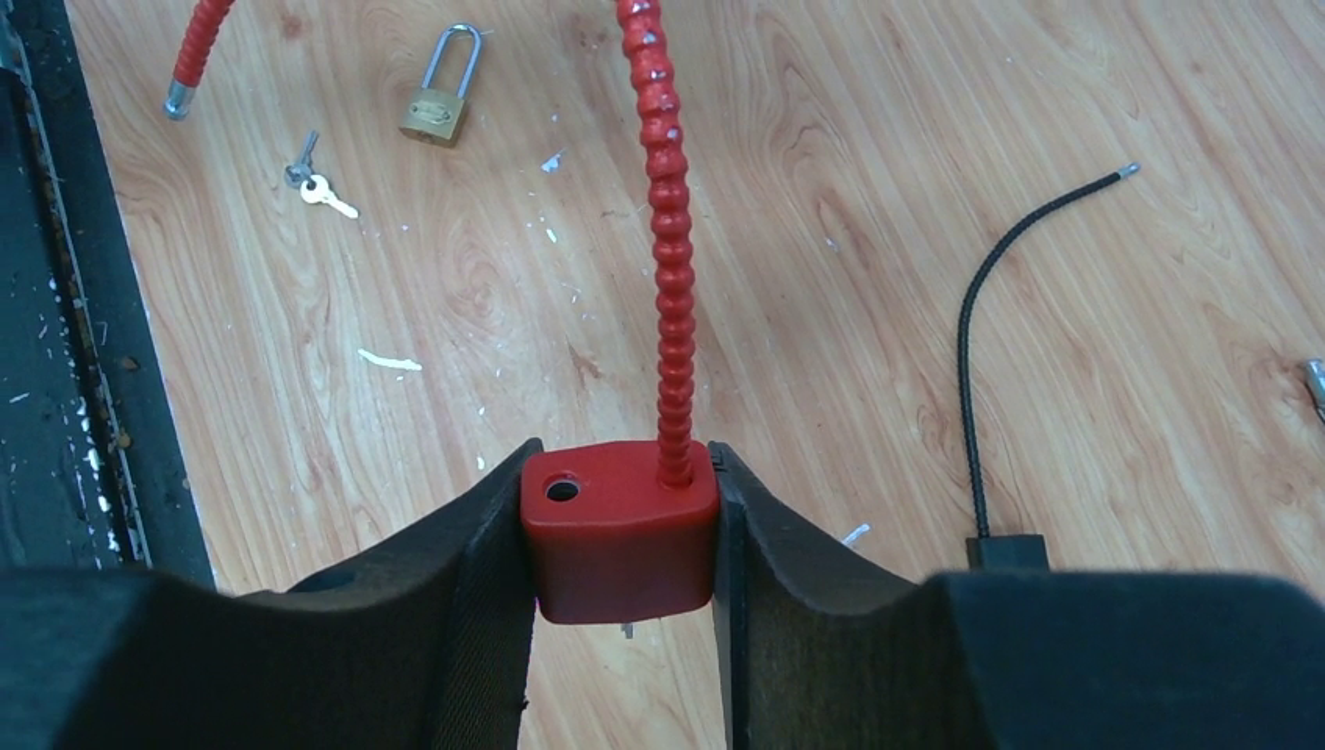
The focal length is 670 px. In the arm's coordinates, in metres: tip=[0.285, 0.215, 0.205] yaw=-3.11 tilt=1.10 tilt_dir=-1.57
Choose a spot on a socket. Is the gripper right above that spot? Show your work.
Socket: at (560, 489)
Where the gripper would land: (629, 459)
Error right in the picture ≈ -0.012 m
Error up in the picture ≈ -0.009 m
Picture right, in the arm's axes = (cos(yaw), sin(yaw)) = (cos(-3.11), sin(-3.11)) = (-1.000, -0.032)
Picture up, in the arm's axes = (-sin(yaw), cos(yaw)) = (0.032, -1.000)
Move = error right × picture right + error up × picture up = -0.012 × (-1.000, -0.032) + (-0.009) × (0.032, -1.000) = (0.012, 0.009) m
Target = tip + move = (0.285, 0.215) + (0.012, 0.009) = (0.297, 0.224) m
Length of the move = √(0.012² + 0.009²) = 0.015 m
Lined up (within 0.02 m)? 0.015 < 0.02, so yes
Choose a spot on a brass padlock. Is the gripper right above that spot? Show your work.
Brass padlock: at (438, 97)
Where the gripper would land: (629, 459)
Error right in the picture ≈ -0.103 m
Error up in the picture ≈ 0.213 m
Picture right, in the arm's axes = (cos(yaw), sin(yaw)) = (cos(-3.11), sin(-3.11)) = (-1.000, -0.032)
Picture up, in the arm's axes = (-sin(yaw), cos(yaw)) = (0.032, -1.000)
Move = error right × picture right + error up × picture up = -0.103 × (-1.000, -0.032) + 0.213 × (0.032, -1.000) = (0.110, -0.210) m
Target = tip + move = (0.285, 0.215) + (0.110, -0.210) = (0.395, 0.005) m
Length of the move = √(0.110² + (-0.210)²) = 0.237 m
Lined up (within 0.02 m)? 0.237 ≥ 0.02, so no
